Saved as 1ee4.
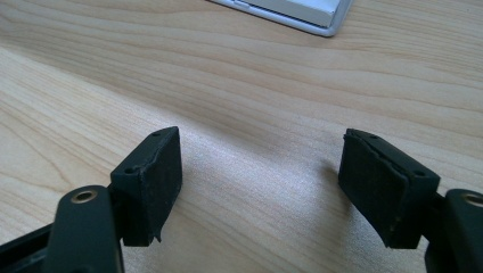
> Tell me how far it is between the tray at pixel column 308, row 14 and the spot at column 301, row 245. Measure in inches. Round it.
5 inches
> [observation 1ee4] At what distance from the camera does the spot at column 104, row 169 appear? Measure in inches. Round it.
4 inches
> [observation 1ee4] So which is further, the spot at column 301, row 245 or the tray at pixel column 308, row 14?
The tray at pixel column 308, row 14
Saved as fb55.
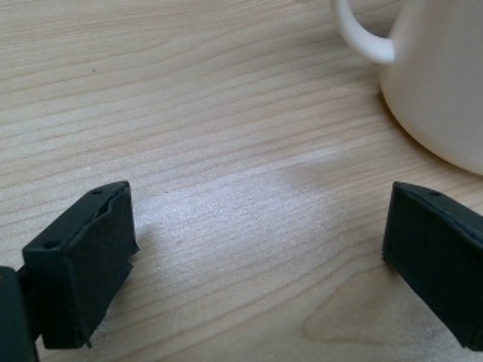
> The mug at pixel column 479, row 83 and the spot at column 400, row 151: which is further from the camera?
The spot at column 400, row 151
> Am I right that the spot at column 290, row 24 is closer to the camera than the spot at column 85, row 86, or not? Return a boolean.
False
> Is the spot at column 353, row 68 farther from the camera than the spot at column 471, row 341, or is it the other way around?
The spot at column 353, row 68
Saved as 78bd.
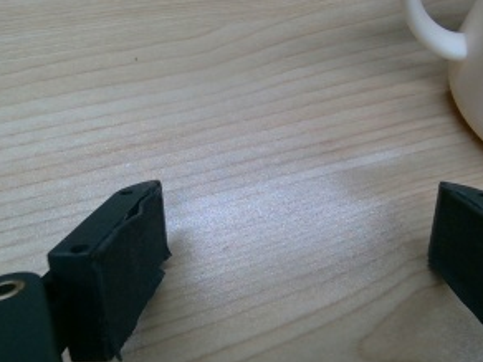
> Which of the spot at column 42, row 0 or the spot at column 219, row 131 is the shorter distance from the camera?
The spot at column 219, row 131
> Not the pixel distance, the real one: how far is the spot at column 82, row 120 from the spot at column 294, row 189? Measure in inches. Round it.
3 inches
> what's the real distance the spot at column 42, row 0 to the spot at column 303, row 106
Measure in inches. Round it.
5 inches
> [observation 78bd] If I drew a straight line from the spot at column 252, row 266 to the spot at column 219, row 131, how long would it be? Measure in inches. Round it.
2 inches
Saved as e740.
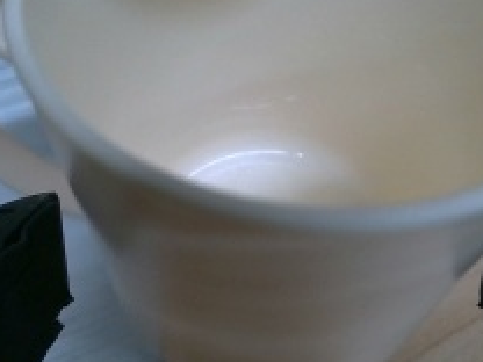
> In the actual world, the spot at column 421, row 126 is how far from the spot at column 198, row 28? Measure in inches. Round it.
2 inches
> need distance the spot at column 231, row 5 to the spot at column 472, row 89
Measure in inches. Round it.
2 inches
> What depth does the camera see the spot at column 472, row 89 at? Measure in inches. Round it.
4 inches
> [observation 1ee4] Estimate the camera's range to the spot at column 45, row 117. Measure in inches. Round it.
5 inches
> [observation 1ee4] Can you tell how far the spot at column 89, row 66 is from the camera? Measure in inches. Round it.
5 inches
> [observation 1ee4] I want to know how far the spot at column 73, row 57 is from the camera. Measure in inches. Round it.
5 inches
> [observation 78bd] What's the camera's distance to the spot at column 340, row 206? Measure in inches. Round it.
4 inches
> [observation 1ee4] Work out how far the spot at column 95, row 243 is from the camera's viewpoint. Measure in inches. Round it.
2 inches
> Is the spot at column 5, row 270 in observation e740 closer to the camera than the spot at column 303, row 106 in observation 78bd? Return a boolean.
True
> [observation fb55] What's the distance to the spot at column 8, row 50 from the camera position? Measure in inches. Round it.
6 inches
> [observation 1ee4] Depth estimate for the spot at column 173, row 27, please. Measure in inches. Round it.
6 inches
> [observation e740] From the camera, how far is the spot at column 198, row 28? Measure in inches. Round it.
5 inches
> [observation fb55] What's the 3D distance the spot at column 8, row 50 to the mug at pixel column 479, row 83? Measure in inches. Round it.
7 inches
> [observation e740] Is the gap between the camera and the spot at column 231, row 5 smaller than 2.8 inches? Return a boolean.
False
